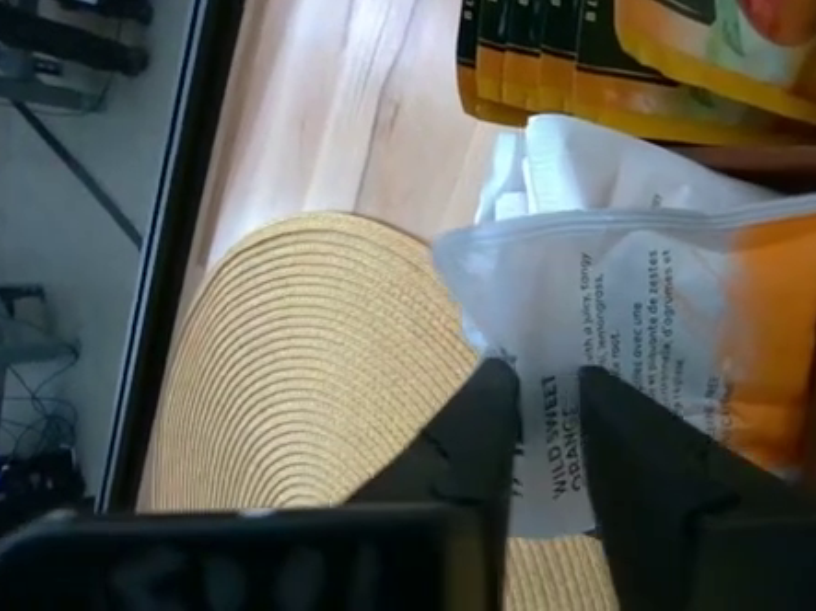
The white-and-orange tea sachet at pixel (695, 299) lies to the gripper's right.
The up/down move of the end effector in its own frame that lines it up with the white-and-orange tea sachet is 0.7 inches up.
